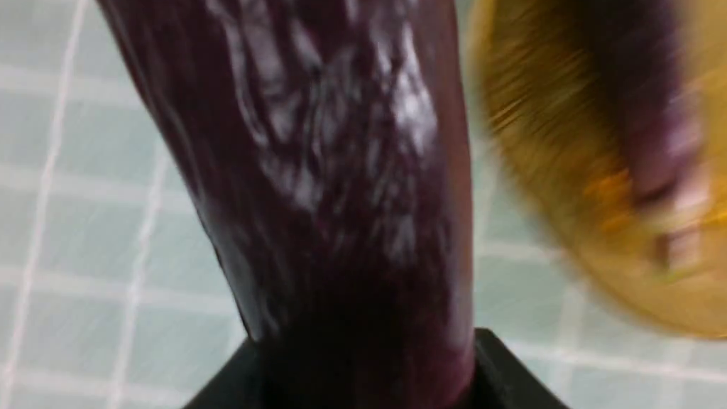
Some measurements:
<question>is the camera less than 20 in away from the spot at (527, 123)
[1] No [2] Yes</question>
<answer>2</answer>
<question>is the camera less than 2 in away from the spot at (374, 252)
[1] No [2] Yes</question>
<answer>1</answer>
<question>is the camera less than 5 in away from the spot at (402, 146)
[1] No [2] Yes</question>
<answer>2</answer>
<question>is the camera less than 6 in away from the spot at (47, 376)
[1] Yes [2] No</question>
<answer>2</answer>
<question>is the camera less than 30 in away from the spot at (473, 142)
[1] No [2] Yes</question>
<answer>2</answer>
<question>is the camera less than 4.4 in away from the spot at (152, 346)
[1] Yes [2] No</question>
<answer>2</answer>
